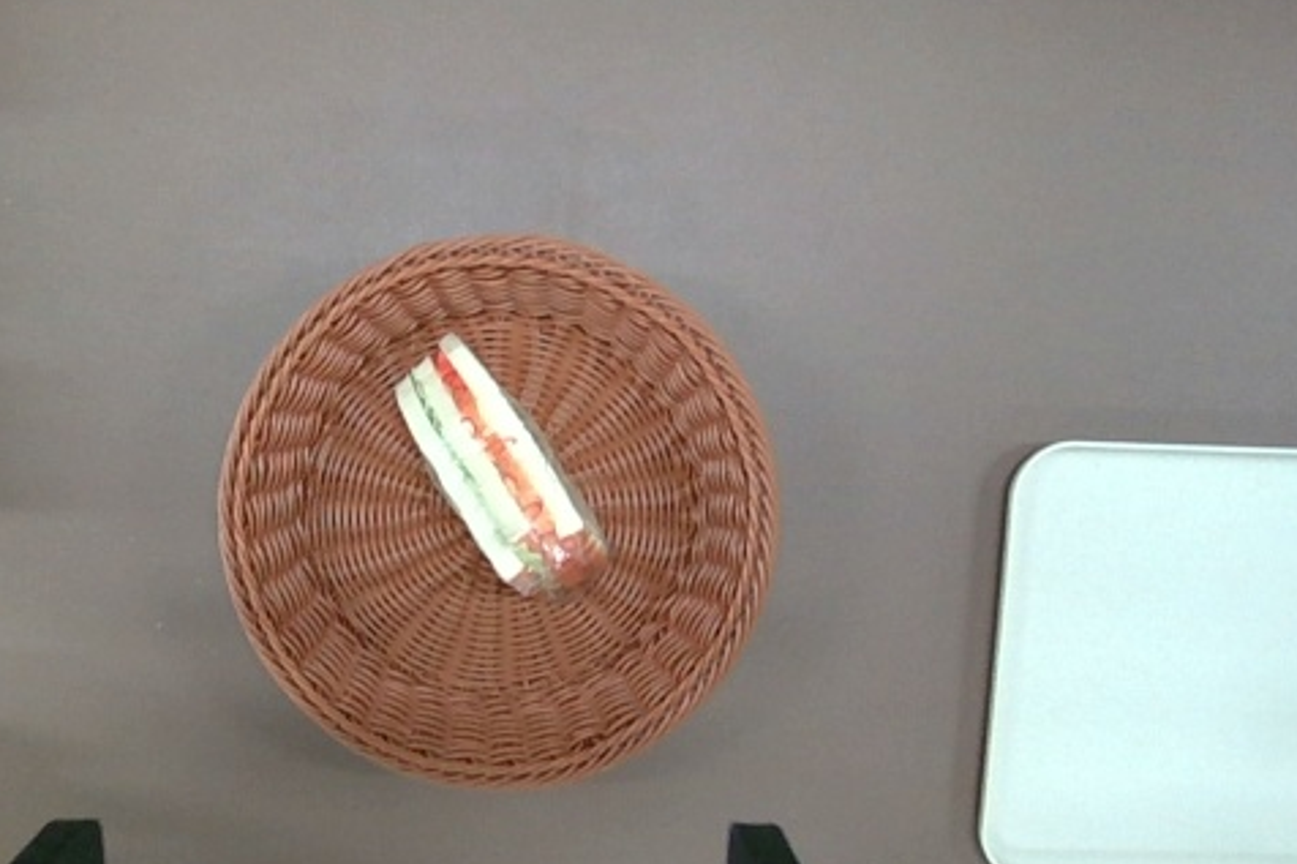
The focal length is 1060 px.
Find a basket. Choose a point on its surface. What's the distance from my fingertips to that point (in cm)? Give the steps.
Where the fingertips would meet: at (425, 838), depth ≈ 16.3 cm
Basket: at (303, 513), depth ≈ 59.6 cm
Forward = object depth − fingertip depth = 59.6 − 16.3 = 43.3 cm
Right of the fingertips ≈ -10.0 cm
Down from the fingertips ≈ -4.4 cm
Total distance = √(forward² + right² + down²) = √(43.3² + (-10.0)² + (-4.4)²) = 44.7 cm
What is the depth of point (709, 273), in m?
0.60
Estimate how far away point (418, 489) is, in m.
0.59
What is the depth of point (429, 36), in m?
0.58
